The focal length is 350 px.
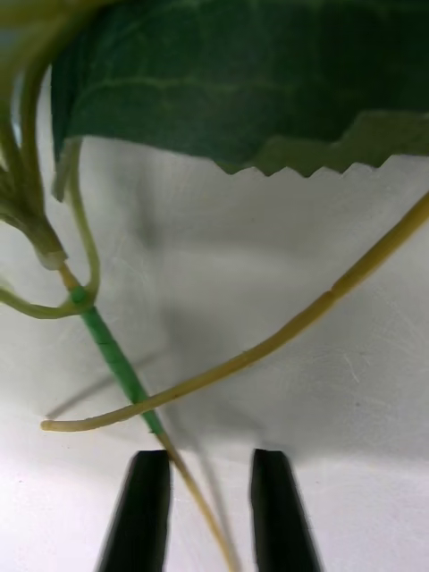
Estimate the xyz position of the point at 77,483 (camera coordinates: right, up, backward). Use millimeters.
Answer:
(-53, -78, -137)

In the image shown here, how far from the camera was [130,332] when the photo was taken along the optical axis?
99 mm

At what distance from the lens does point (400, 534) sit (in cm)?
11.9

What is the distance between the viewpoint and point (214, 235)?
8.2cm

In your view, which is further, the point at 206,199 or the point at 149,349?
the point at 149,349

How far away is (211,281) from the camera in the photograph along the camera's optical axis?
8.7 cm

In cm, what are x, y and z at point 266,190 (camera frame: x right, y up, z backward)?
(1.2, 2.1, -7.5)

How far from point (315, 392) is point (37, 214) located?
87 mm

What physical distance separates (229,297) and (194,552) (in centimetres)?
12.4

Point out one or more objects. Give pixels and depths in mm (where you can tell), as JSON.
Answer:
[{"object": "big green leaf", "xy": [241, 79]}, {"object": "thin tan stem", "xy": [201, 501], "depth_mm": 129}]

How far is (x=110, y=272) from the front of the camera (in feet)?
0.299

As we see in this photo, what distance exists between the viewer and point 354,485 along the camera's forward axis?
4.40 inches

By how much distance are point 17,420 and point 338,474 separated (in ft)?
0.368

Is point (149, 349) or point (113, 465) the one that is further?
point (113, 465)

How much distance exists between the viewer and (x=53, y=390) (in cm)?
11.5

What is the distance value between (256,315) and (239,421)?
0.039m

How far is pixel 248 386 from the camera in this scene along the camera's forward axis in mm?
101
